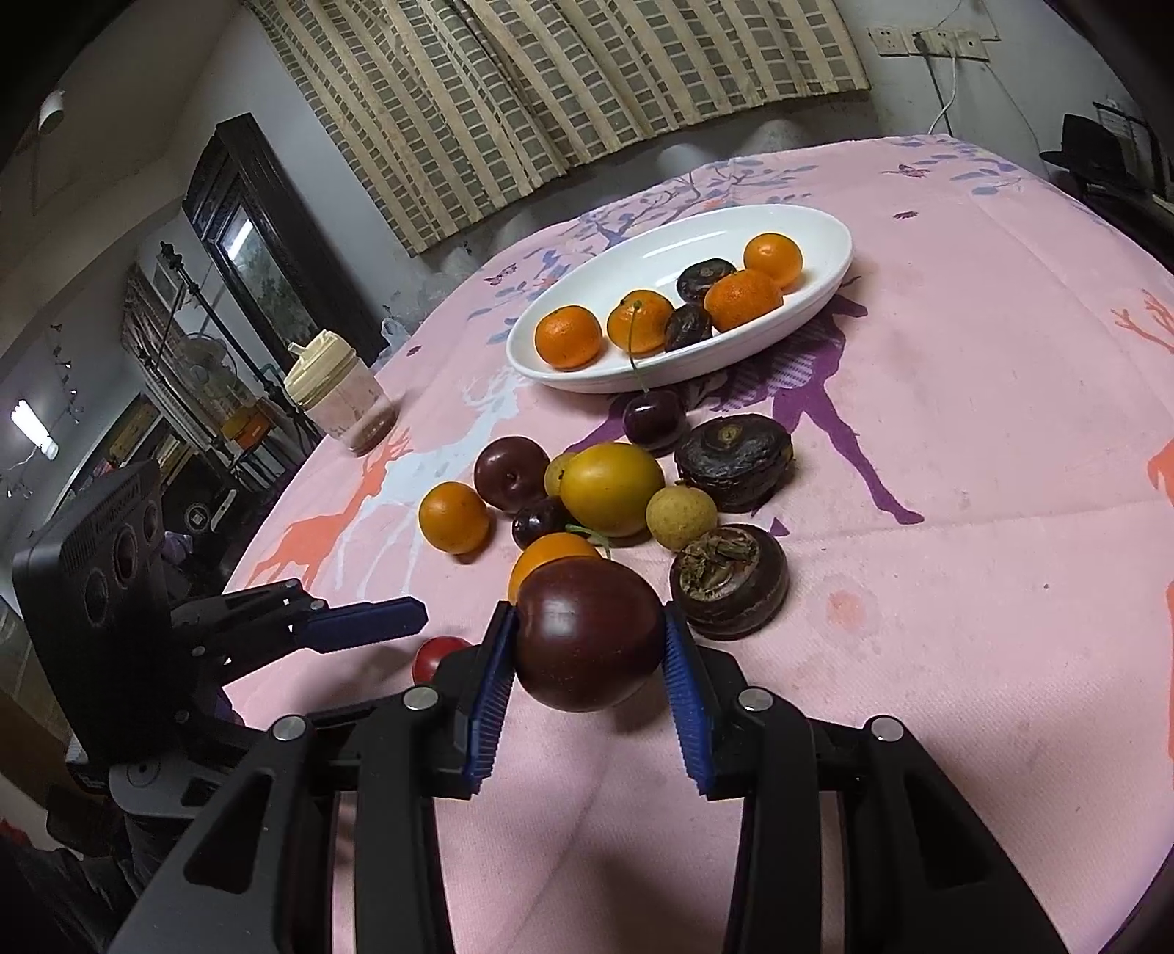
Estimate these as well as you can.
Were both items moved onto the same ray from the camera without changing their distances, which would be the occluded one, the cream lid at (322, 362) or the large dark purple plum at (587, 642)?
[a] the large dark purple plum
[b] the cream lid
[b]

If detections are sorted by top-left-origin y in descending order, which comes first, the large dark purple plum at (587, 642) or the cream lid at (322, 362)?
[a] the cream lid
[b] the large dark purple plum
[b]

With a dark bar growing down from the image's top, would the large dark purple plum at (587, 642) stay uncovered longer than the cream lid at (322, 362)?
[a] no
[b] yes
[b]

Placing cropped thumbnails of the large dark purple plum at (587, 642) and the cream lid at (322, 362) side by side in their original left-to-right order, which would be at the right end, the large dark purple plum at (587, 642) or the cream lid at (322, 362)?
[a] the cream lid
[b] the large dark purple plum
[b]

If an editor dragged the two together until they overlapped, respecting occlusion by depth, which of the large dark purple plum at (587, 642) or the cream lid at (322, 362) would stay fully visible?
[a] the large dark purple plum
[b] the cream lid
[a]

